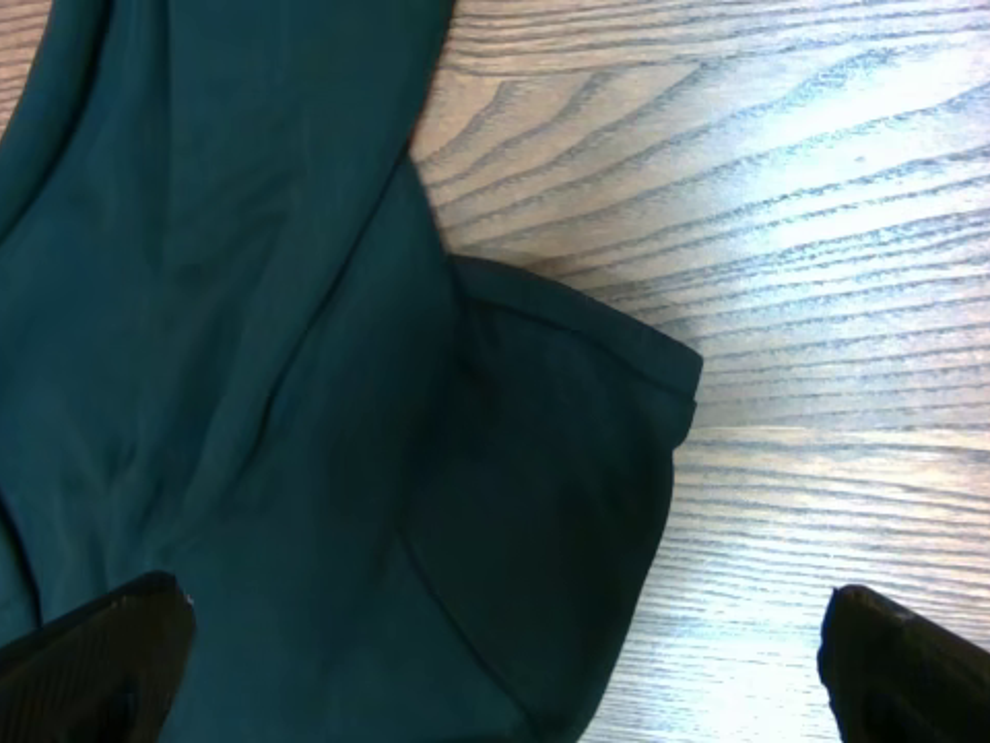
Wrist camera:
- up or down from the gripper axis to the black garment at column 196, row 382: down
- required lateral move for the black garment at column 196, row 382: left
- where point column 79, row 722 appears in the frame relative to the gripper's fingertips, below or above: below
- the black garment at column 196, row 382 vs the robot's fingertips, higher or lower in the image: higher
